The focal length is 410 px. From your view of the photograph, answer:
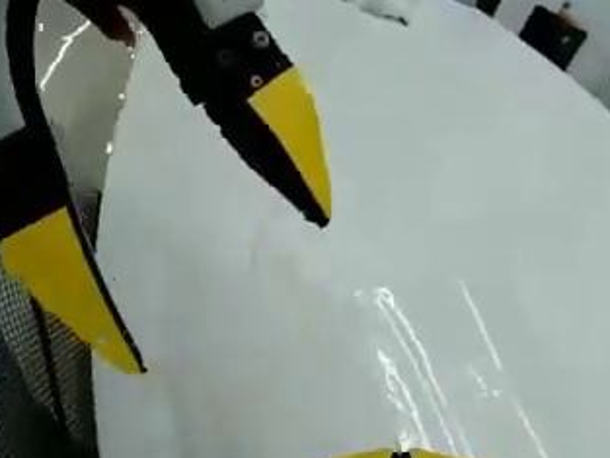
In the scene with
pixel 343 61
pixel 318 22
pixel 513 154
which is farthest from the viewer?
pixel 318 22

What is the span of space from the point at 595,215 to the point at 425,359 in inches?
14.44

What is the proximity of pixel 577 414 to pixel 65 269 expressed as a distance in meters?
0.299

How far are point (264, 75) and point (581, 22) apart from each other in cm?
281.9

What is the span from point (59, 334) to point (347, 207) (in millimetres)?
218

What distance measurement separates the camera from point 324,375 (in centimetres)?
20.9

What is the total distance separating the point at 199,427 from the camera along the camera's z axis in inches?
6.87

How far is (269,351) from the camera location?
0.697 ft

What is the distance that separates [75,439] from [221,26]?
18.5 centimetres

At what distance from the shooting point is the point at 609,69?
2.031m

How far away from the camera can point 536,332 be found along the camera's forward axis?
264mm

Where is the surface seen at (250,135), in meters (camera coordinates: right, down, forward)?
(-0.018, -0.029, 0.125)

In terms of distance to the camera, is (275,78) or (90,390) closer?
(275,78)

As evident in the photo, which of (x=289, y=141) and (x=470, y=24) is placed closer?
(x=289, y=141)

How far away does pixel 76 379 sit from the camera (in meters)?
0.176

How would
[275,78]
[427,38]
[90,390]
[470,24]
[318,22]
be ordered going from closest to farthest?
1. [275,78]
2. [90,390]
3. [318,22]
4. [427,38]
5. [470,24]

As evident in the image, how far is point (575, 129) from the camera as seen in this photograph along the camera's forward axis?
0.662m

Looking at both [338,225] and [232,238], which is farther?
[338,225]

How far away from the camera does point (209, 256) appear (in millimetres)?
248

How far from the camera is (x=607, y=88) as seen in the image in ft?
6.952

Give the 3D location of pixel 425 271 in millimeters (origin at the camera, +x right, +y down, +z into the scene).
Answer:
(85, 31, 282)

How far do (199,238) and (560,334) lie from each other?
274 mm

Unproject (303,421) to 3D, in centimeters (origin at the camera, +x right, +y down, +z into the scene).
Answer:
(-0.4, 9.5, 18.8)
